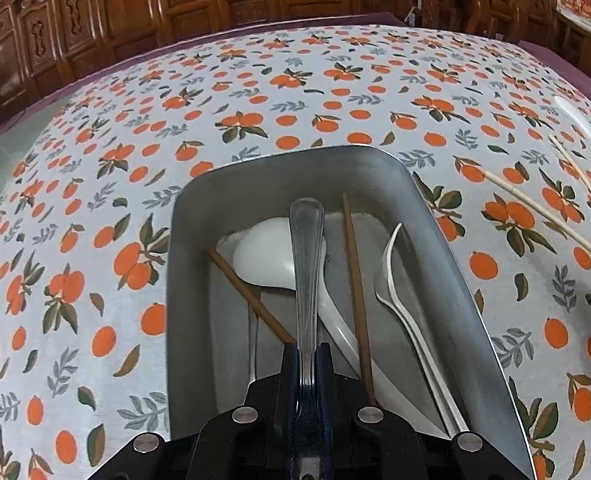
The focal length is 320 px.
**Question:** Check whether the distance from the camera to point (x=216, y=253) exceeds 0.1 meters. True or false?
**Answer:** True

**Question:** Check whether the distance from the camera to point (x=273, y=255) exceeds 0.2 meters. True or false?
**Answer:** False

**Question:** Check whether the distance from the camera to point (x=84, y=292) exceeds 0.42 meters. True or false?
**Answer:** False

**Question:** Check whether the distance from the camera to point (x=88, y=215) exceeds 0.1 meters. True or false?
**Answer:** True

